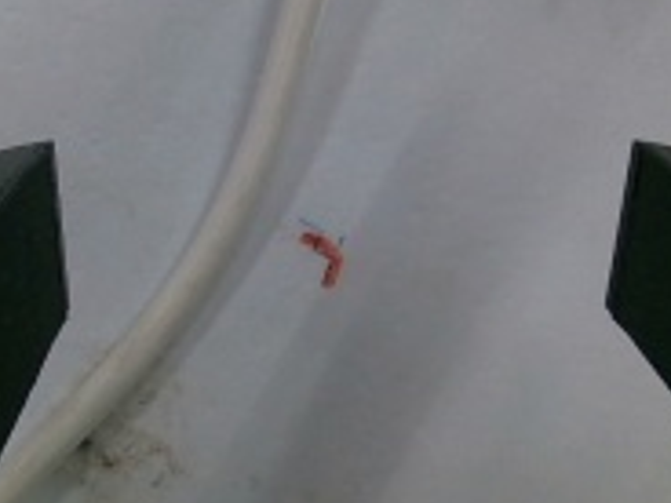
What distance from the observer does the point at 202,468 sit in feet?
0.495

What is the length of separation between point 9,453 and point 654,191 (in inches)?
4.70

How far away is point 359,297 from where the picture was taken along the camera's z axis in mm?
155

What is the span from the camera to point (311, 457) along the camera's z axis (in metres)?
0.153

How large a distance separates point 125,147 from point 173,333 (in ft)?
0.121

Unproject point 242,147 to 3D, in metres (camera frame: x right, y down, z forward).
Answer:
(-0.018, -0.020, 0.149)

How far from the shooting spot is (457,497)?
156mm

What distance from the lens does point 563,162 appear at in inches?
6.30

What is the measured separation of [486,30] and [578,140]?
28mm

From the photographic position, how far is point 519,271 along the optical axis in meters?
0.159

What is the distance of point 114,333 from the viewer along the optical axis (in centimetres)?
15.0

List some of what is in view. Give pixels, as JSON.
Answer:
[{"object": "white cable", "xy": [271, 143]}]

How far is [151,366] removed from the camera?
0.492 ft

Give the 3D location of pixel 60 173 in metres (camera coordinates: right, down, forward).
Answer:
(-0.053, -0.015, 0.149)

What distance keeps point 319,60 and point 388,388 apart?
0.214ft
